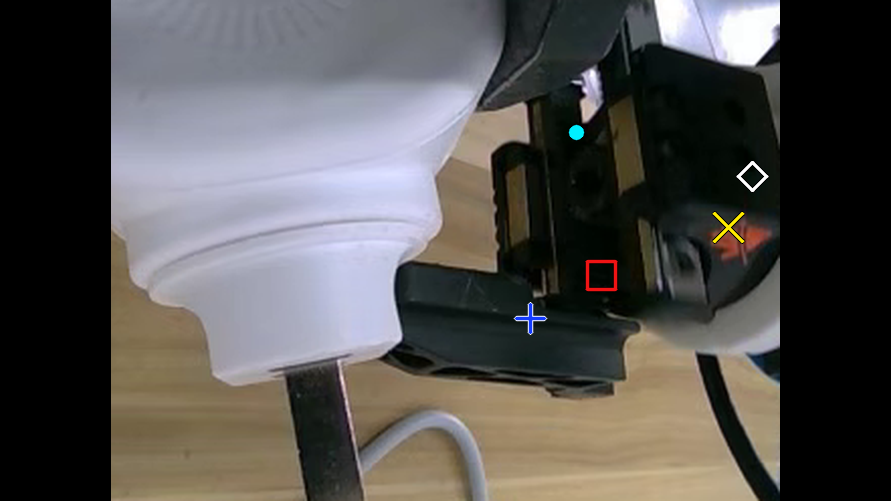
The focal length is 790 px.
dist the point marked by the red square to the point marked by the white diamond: 0.032 m
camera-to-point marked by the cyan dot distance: 0.178 m
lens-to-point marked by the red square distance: 0.162 m
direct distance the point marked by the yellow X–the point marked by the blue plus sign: 0.038 m
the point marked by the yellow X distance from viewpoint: 0.149 m
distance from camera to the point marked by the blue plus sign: 0.156 m
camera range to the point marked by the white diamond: 0.150 m
